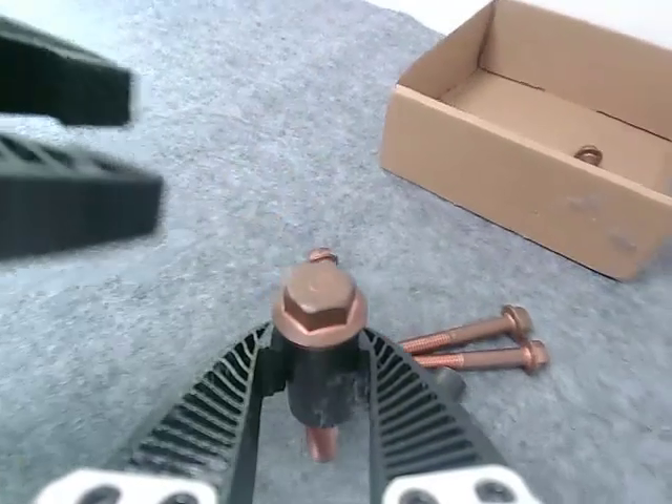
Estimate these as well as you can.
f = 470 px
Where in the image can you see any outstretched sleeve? Not in this picture
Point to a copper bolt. 317,305
